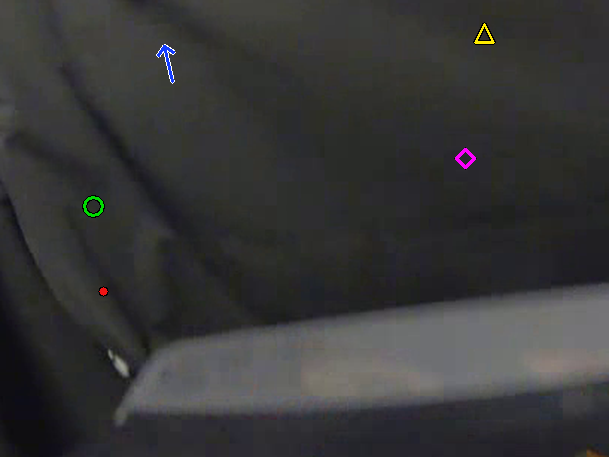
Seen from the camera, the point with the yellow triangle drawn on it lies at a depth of 15.9 in.
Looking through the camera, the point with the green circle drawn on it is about 25.2 in away.
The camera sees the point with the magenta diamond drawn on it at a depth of 18.1 in.
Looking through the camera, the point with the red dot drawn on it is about 26.9 in away.
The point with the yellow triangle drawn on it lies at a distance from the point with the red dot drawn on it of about 24.3 in.
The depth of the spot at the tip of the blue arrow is 20.4 in.
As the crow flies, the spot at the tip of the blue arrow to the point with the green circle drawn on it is 10.3 in.
